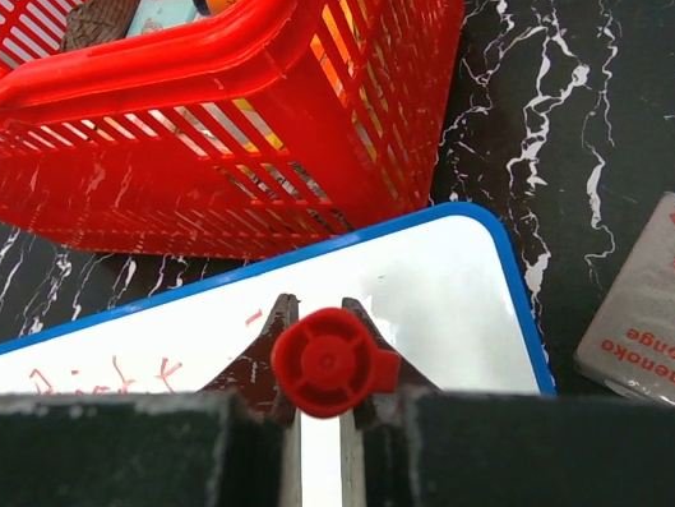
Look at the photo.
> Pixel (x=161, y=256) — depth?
0.479m
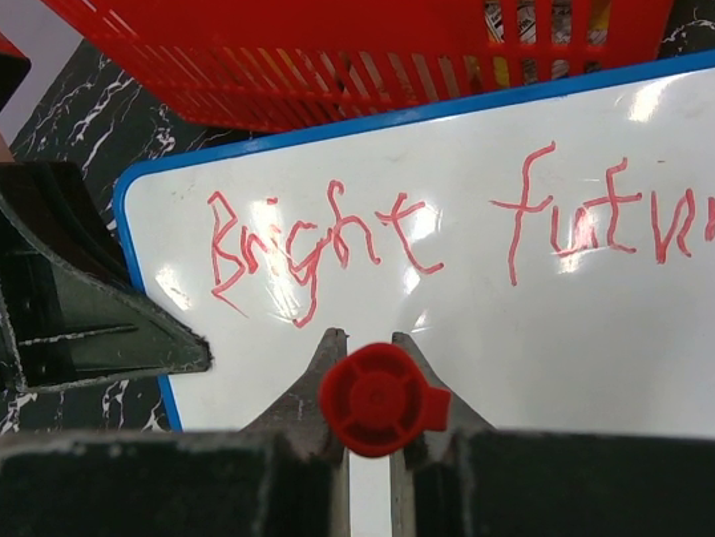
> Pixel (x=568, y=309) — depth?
0.194m
